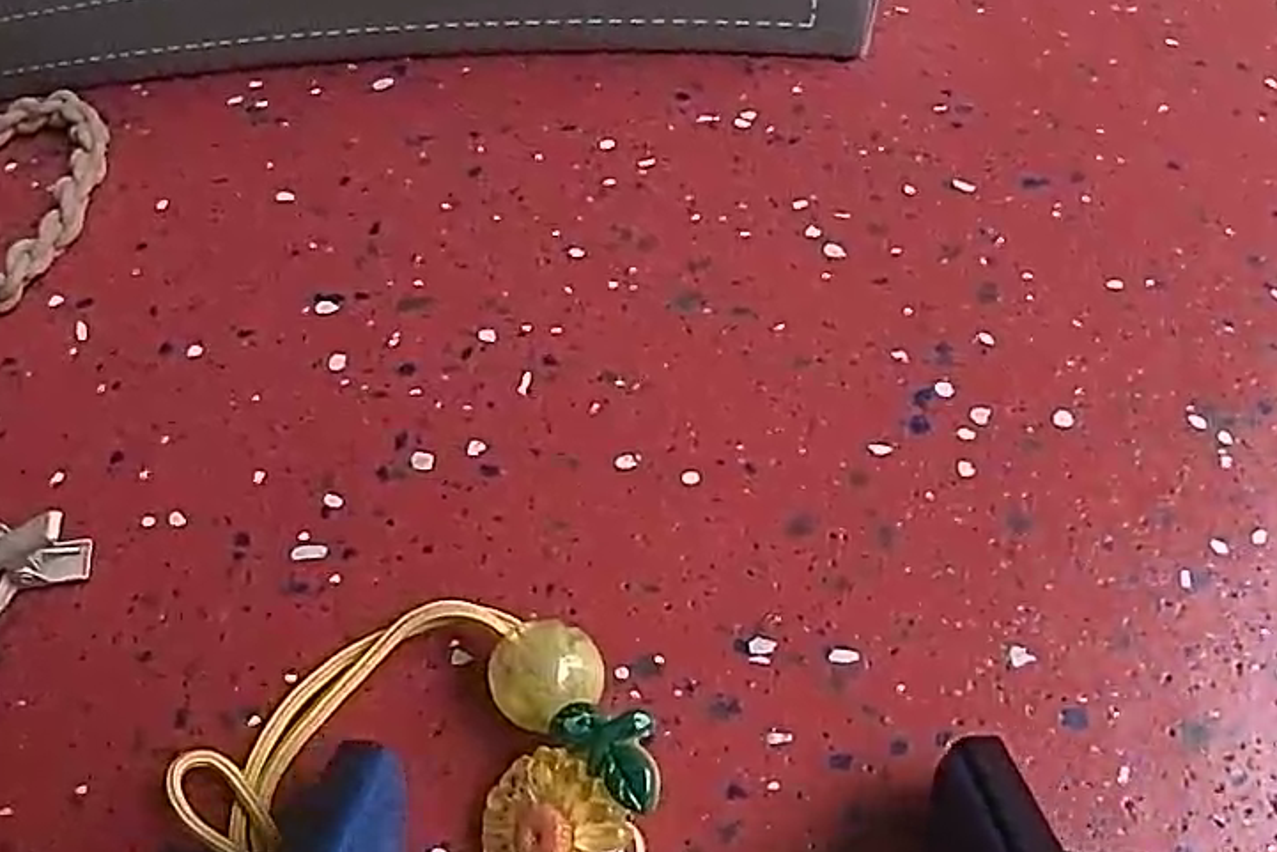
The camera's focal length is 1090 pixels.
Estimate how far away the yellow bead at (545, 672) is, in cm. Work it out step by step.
Actual size ~ 1.3 cm
Endpoints: (494, 701), (595, 645)
Size in the image = sqrt((595 - 494)**2 + (701 - 645)**2) = 115 px
Distance from the camera = focal length * actual size / size in the image = 1090 * 1.3 / 115 = 12.3 cm
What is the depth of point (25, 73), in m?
0.193
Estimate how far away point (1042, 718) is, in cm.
12.9
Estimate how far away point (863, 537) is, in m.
0.143
